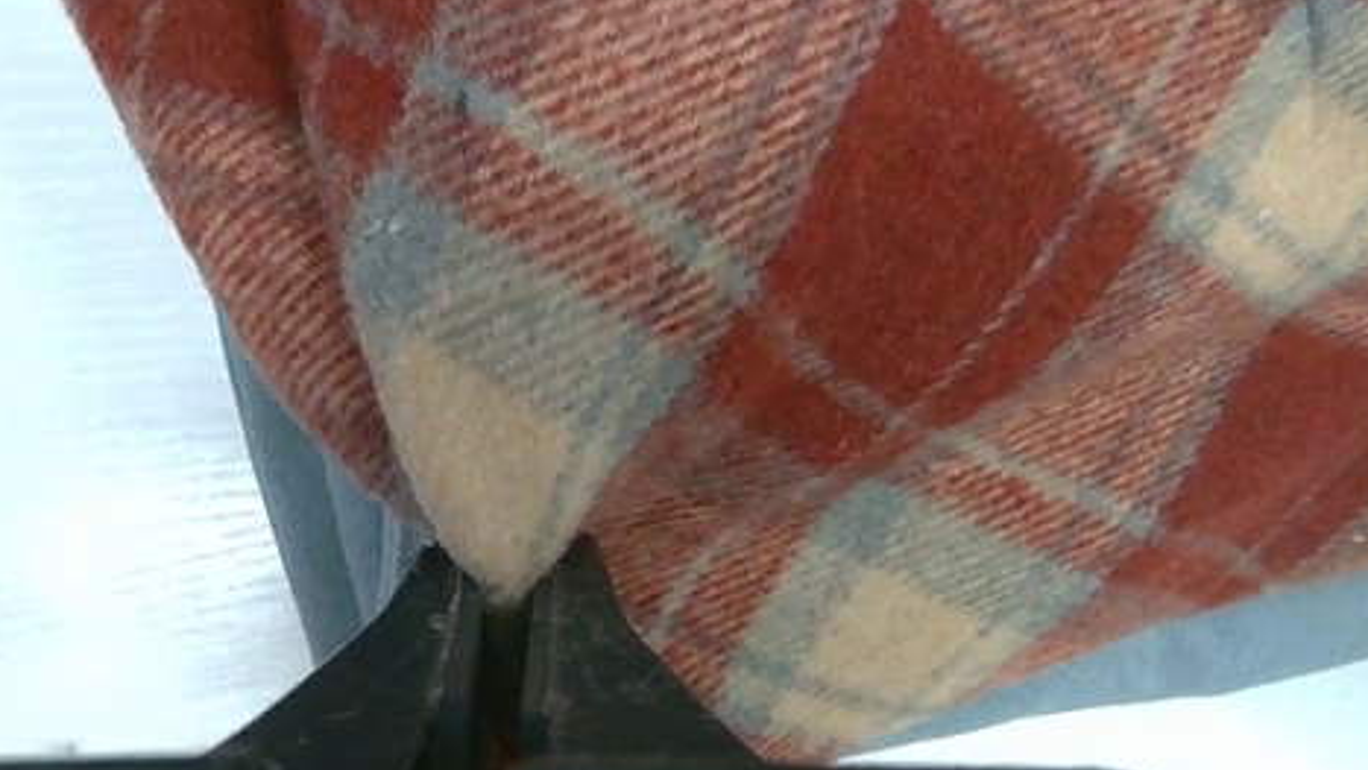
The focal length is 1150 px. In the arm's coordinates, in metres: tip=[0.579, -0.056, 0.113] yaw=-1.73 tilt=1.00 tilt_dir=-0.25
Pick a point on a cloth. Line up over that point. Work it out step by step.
Cloth: at (880, 165)
Going straight down, the gripper lands at: (484, 546)
Offset right in the image ~ 0.034 m
Offset up in the image ~ 0.039 m
Image right, in the arm's axes = (cos(yaw), sin(yaw)) = (cos(-1.73), sin(-1.73)) = (-0.159, -0.987)
Image up, in the arm's axes = (-sin(yaw), cos(yaw)) = (0.987, -0.159)
Move = offset right * image right + offset up * image up = 0.034 * (-0.159, -0.987) + 0.039 * (0.987, -0.159) = (0.033, -0.040) m
Target = tip + move = (0.579, -0.056) + (0.033, -0.040) = (0.612, -0.096) m
Length of the move = sqrt(0.033**2 + (-0.040)**2) = 0.052 m
Lined up before moving (within 0.02 m)? 0.052 >= 0.02, so no
